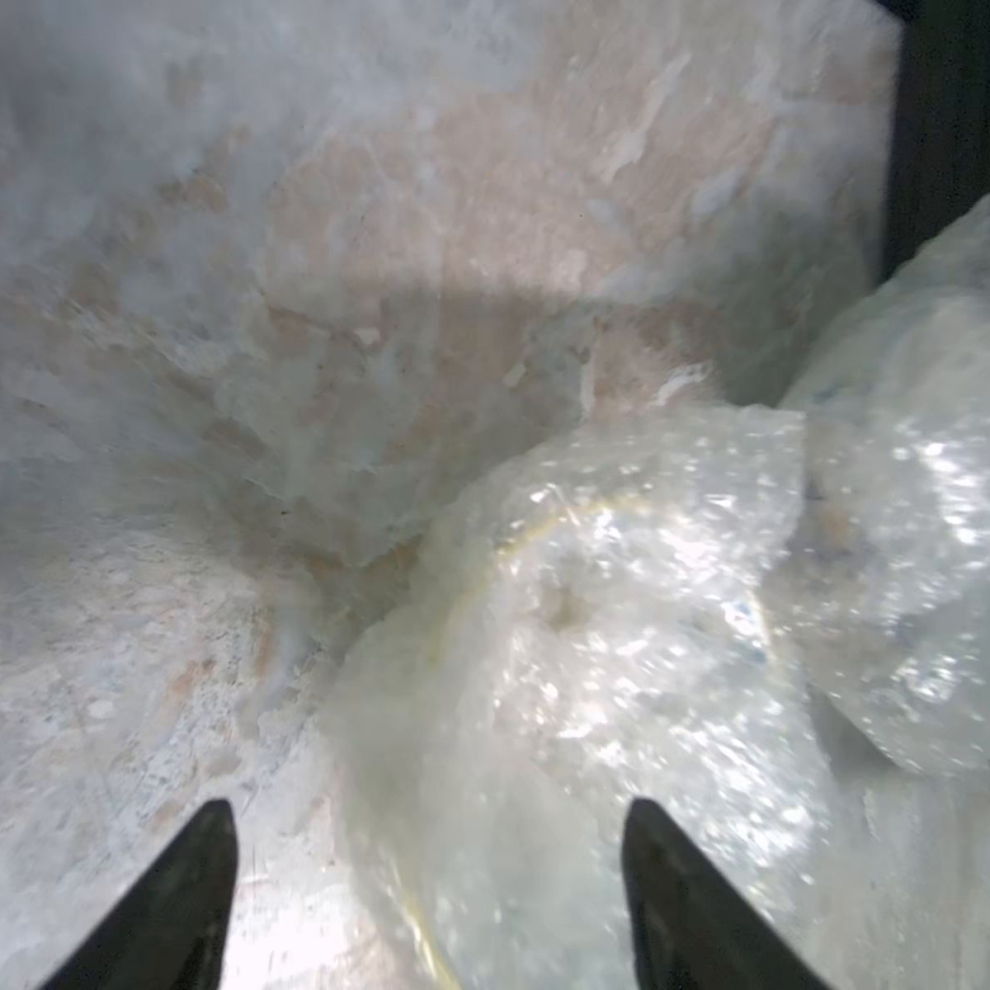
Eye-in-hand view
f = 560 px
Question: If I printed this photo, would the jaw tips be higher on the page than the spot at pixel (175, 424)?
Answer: no

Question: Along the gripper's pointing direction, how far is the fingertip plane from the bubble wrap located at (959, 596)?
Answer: approximately 0.074 metres

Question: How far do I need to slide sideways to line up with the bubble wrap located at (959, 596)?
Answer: right by 0.159 metres

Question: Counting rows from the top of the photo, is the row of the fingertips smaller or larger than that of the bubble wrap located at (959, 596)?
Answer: larger

